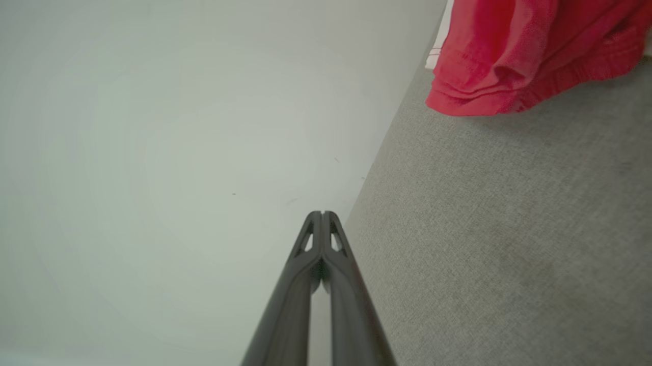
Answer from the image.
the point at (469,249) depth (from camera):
6.6 inches.
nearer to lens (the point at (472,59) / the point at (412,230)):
The point at (472,59).
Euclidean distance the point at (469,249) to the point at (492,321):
1.7 inches.
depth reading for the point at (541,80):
4.6 inches.
